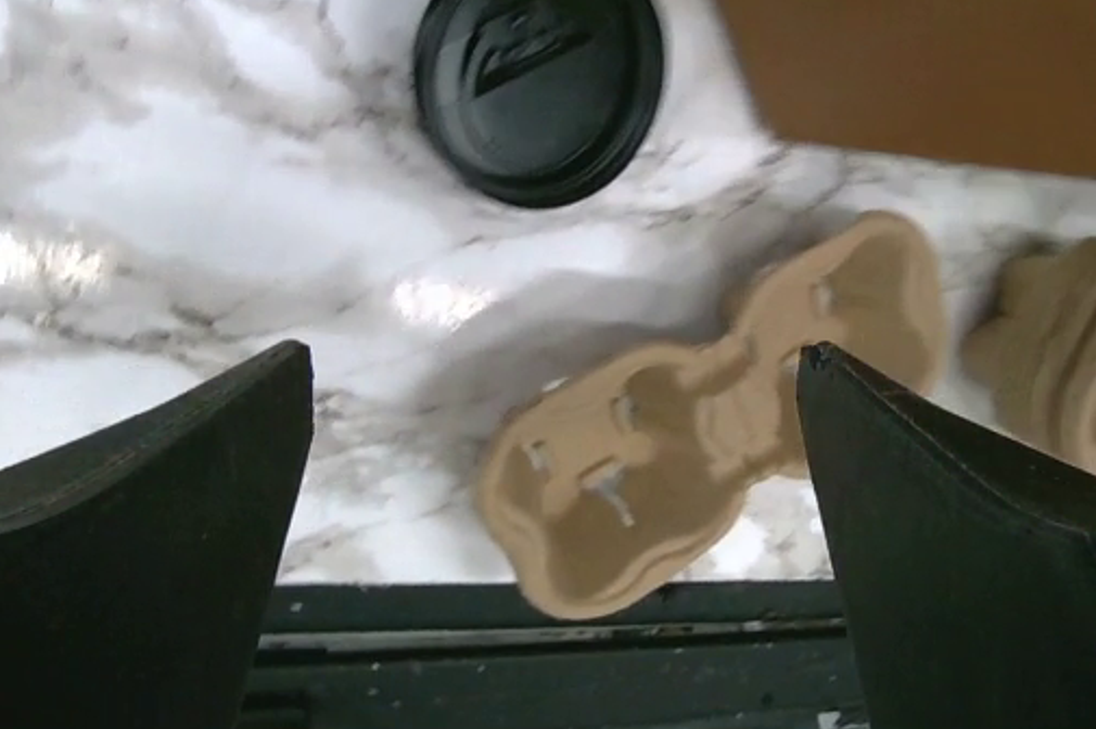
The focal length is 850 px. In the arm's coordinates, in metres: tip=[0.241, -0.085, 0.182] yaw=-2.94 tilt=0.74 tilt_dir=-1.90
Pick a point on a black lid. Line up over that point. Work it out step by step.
Black lid: pixel (539, 40)
Spot straight below the gripper: (371, 195)
Offset right in the image ≈ 0.055 m
Offset up in the image ≈ 0.053 m
Image right, in the arm's axes = (cos(yaw), sin(yaw)) = (cos(-2.94), sin(-2.94)) = (-0.980, -0.200)
Image up, in the arm's axes = (-sin(yaw), cos(yaw)) = (0.200, -0.980)
Move = offset right · image right + offset up · image up = 0.055 · (-0.980, -0.200) + 0.053 · (0.200, -0.980) = (-0.043, -0.063) m
Goal = tip + move = (0.241, -0.085) + (-0.043, -0.063) = (0.198, -0.148) m
Length of the move = √((-0.043)² + (-0.063)²) = 0.076 m
Already lined up (within 0.02 m)? 0.076 ≥ 0.02, so no
